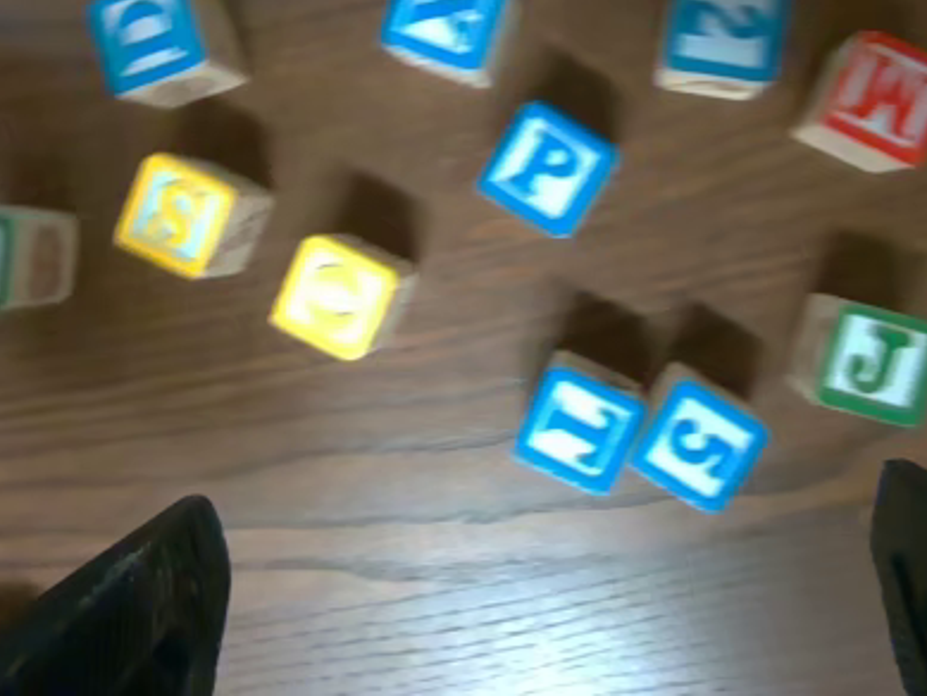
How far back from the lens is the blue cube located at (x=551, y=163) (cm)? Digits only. 22.3
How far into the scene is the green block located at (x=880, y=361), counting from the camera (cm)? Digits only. 21.7
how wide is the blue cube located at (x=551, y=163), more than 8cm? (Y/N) N.
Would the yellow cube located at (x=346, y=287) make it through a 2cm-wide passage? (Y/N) N.
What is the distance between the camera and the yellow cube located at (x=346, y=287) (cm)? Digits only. 23.1
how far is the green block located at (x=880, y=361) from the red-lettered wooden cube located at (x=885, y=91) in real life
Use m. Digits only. 0.075
